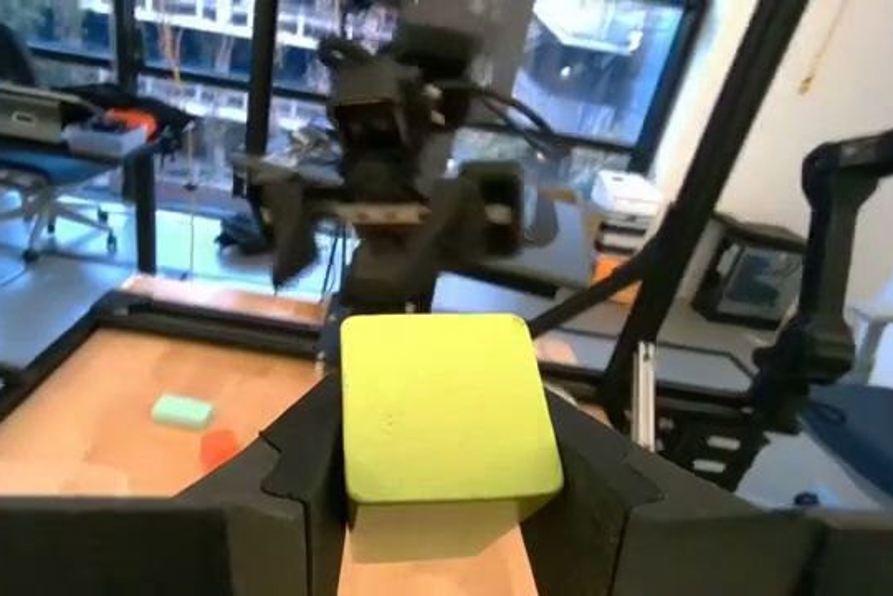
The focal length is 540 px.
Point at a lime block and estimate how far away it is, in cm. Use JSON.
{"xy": [448, 408], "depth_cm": 8.1}
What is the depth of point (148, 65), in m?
3.186
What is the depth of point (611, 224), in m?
3.280
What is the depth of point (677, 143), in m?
3.166
